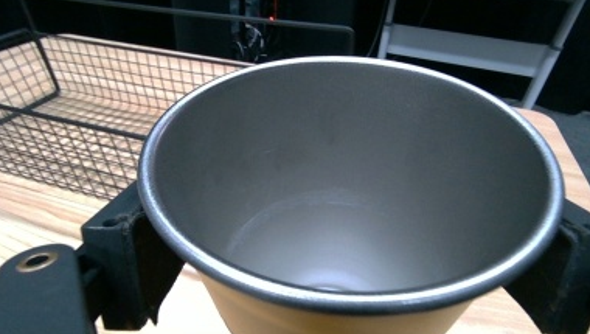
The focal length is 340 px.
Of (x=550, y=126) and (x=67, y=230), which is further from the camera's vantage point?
(x=550, y=126)

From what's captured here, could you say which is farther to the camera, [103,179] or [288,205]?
[103,179]

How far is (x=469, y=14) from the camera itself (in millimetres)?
1714

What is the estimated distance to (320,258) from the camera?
0.125 m

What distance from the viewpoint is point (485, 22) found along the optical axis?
1.708 m

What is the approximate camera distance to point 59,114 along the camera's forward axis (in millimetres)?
388

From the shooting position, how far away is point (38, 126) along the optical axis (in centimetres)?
36.5

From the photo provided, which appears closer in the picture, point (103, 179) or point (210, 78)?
point (103, 179)

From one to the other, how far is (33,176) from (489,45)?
178.5 centimetres

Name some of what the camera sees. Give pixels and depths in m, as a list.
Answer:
- cup (351, 213): 0.122 m

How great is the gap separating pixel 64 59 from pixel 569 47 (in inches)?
82.23

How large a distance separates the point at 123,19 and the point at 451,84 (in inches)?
67.17

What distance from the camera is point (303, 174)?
4.60 inches

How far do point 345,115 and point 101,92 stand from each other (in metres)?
0.428

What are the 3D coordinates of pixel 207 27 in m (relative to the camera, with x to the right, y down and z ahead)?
(-0.393, -0.628, 1.514)

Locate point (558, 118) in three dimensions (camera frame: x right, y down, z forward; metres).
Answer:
(1.385, -0.253, 1.738)

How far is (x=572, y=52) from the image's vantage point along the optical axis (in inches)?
64.61

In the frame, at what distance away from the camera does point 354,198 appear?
0.393 feet
